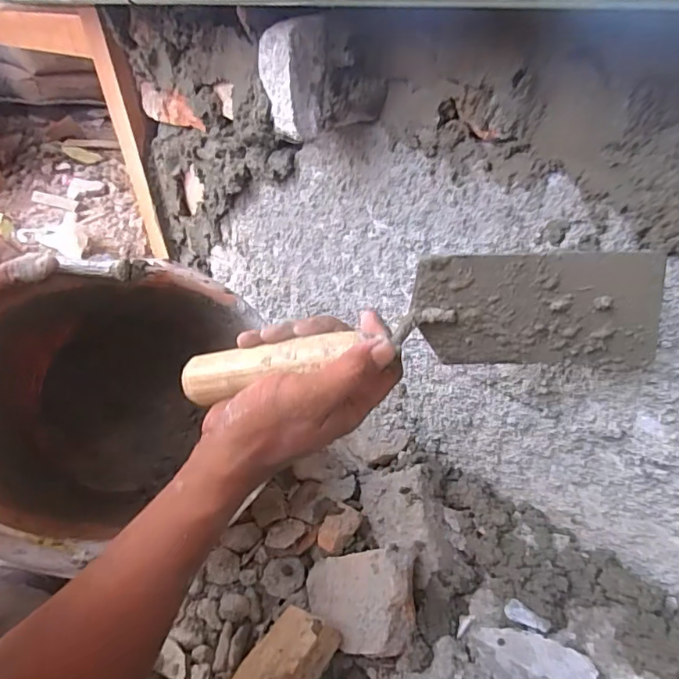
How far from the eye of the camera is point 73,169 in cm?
154.8

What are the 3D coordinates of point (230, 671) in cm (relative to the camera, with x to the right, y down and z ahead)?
(-9.7, 29.4, 46.0)

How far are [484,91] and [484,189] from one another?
0.208 ft

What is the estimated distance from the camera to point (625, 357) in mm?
313

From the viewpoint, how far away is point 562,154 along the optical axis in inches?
12.31

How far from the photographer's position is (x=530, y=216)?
34.6cm

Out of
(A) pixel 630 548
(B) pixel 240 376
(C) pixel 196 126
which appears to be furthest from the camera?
(C) pixel 196 126

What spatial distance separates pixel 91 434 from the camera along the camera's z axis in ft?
1.902

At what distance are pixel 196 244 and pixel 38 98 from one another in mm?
1546

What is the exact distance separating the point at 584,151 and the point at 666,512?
10.64 inches

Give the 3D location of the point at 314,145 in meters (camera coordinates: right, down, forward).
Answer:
(-0.022, -0.169, 0.458)

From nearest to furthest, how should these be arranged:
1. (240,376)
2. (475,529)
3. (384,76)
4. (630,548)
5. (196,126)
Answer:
(240,376) → (384,76) → (630,548) → (475,529) → (196,126)

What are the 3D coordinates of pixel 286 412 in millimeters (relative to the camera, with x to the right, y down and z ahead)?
(-30, 41, 292)

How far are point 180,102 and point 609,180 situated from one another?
1.425ft

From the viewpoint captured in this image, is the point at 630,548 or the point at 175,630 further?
the point at 175,630

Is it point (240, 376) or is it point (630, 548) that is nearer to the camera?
point (240, 376)

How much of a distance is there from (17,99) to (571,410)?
2.114m

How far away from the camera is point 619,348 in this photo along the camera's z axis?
310mm

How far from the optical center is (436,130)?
362mm

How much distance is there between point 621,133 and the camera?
28.1cm

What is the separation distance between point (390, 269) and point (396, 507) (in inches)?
8.95

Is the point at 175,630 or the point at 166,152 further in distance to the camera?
the point at 166,152

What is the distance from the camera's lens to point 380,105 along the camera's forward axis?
397mm
